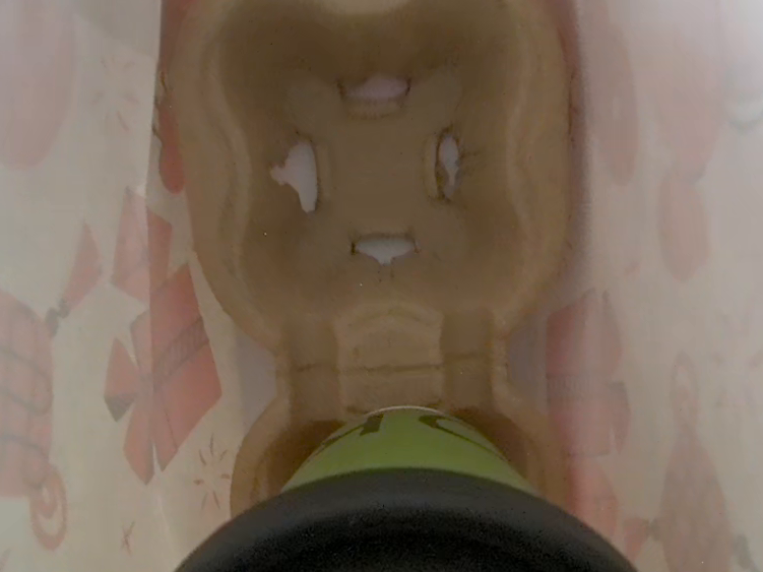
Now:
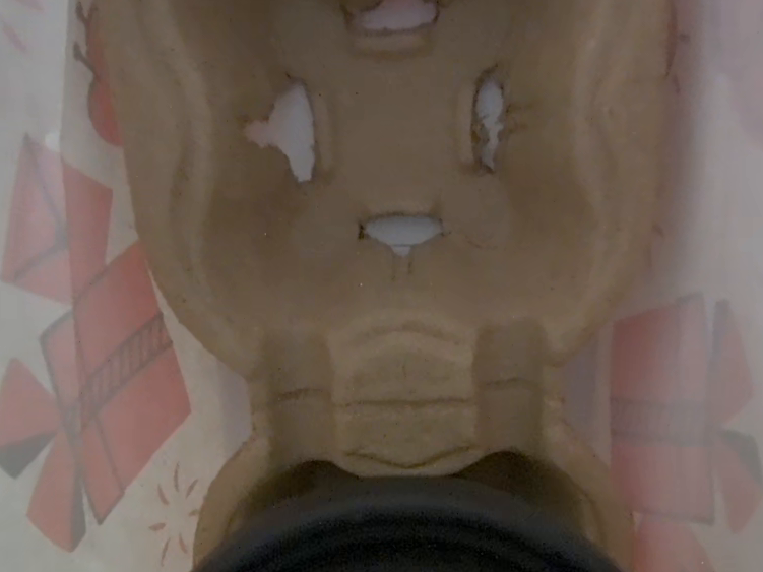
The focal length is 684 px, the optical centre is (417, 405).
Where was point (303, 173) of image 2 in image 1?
[308, 205]
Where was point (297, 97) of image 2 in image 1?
[304, 148]
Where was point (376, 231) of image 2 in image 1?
[364, 248]
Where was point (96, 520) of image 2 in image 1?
[160, 467]
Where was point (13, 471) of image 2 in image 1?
[116, 417]
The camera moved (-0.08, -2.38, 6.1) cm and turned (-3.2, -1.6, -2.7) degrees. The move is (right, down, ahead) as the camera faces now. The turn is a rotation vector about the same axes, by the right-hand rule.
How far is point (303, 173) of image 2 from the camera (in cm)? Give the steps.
Same point in image 1: (308, 205)
Lens distortion: small, but non-square pixels can throw off triangulation
Estimated depth ≈ 13.7 cm
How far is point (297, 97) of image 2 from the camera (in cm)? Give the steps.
Same point in image 1: (304, 148)
Lens distortion: small, but non-square pixels can throw off triangulation
Estimated depth ≈ 13.6 cm
